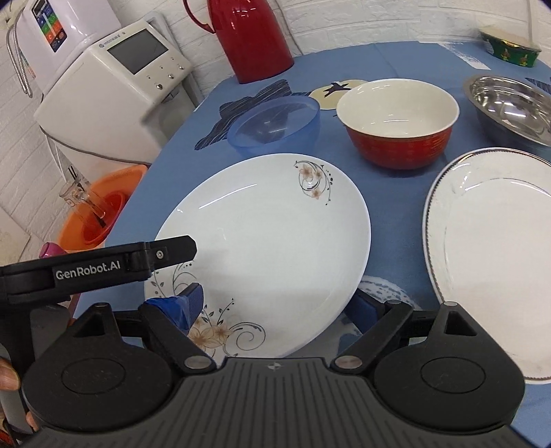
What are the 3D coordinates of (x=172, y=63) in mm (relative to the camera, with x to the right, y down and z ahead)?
(-257, -399, 510)

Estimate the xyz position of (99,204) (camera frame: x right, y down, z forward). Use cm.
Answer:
(-47.2, -5.4, 56.8)

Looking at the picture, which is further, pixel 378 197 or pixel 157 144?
pixel 157 144

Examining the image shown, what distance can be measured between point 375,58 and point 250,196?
41.8 centimetres

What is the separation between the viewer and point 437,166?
0.637 feet

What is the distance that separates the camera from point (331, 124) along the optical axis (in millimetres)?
288

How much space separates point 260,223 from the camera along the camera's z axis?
189mm

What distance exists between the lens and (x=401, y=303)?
89 mm

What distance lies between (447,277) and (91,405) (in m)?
0.17

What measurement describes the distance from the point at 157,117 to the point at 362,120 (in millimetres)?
519

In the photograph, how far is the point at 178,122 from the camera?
0.62 metres

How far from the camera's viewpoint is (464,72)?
0.28m

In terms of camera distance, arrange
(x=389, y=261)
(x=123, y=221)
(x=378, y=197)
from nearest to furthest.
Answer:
(x=389, y=261)
(x=378, y=197)
(x=123, y=221)

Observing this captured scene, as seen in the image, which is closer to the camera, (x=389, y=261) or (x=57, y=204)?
(x=389, y=261)

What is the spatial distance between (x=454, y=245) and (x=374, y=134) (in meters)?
0.10

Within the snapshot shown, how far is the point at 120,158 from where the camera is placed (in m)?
0.59

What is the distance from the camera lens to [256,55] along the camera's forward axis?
45.5cm
